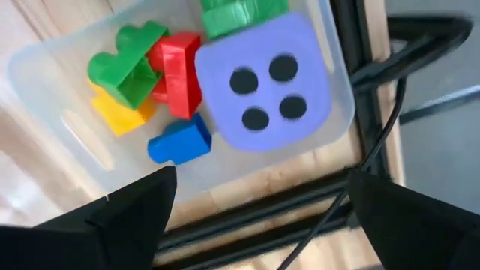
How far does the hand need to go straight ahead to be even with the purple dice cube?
5.5 cm
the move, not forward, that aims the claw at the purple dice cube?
Right: 0.5 cm and up: 3.4 cm
